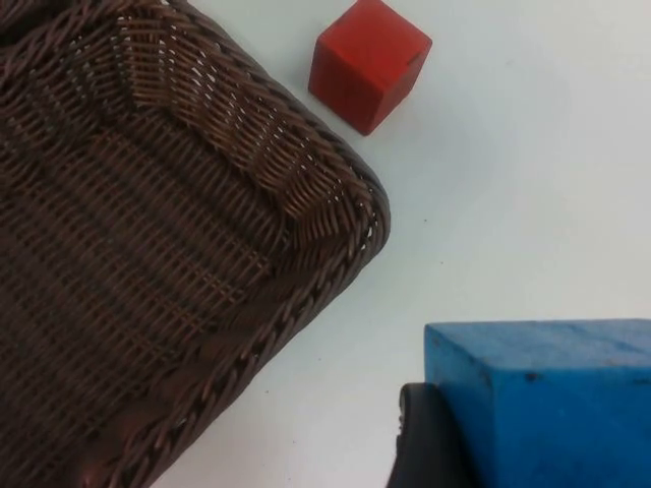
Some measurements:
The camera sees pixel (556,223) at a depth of 38.7 centimetres.
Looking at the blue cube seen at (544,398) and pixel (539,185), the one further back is pixel (539,185).
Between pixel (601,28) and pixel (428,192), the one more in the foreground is pixel (428,192).
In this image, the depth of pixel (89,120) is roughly 34.2 centimetres.
